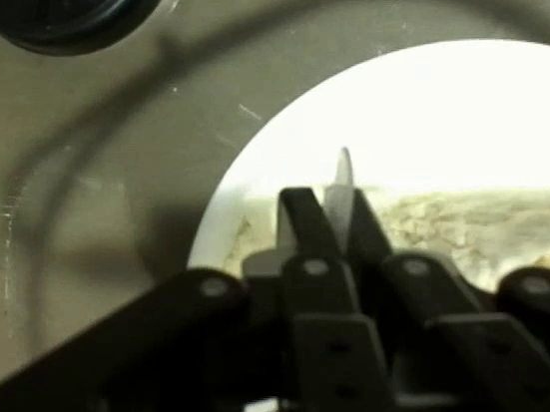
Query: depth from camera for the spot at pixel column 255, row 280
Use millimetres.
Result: I'd estimate 134 millimetres.
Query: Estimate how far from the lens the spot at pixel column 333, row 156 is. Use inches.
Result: Depth: 7.4 inches.
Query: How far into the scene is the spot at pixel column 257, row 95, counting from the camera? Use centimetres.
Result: I'd estimate 28.6 centimetres.
